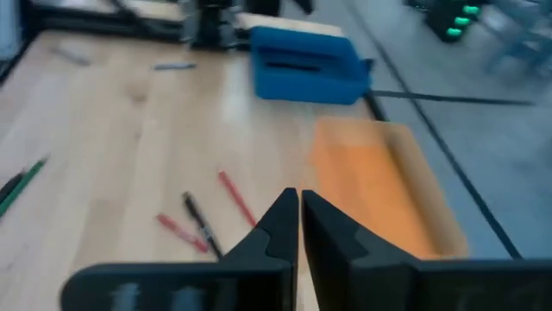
Q: Side of the black pen @ (x=191, y=206) with respect to the end effector: left or right?
A: left
Q: Say how far the tool tip is from the red pencil @ (x=169, y=224).
A: 333 millimeters
Q: If the gripper moves 100 millimeters in the direction it points, is it still short of the black pen @ (x=191, y=206), or not?
A: yes
